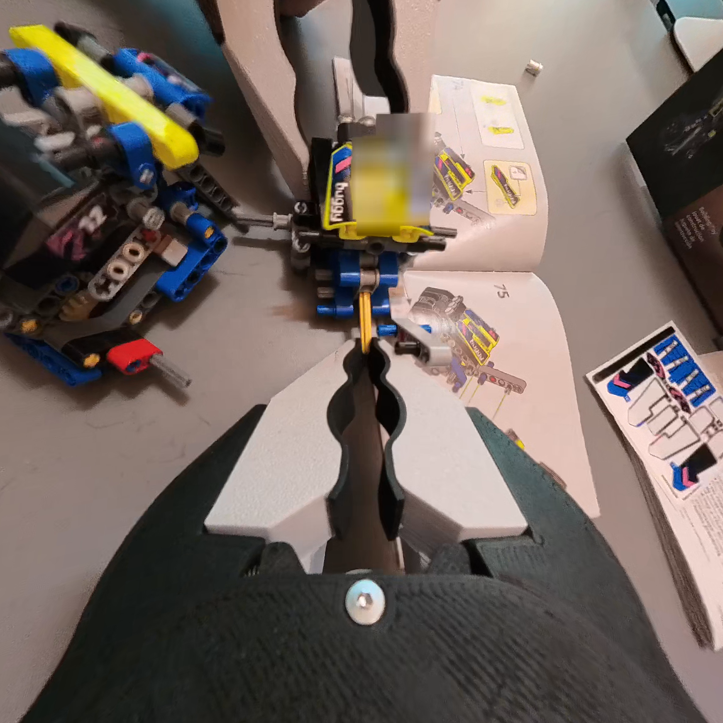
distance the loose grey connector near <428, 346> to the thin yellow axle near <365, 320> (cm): 3
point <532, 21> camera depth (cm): 25
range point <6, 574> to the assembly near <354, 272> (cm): 16
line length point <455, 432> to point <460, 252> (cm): 12
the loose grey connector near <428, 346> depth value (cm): 12
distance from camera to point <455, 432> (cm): 8
